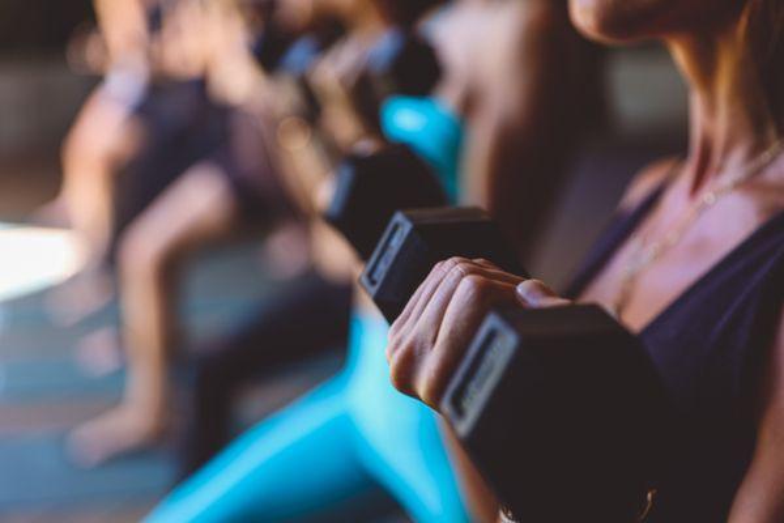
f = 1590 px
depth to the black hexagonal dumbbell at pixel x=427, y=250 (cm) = 99.4
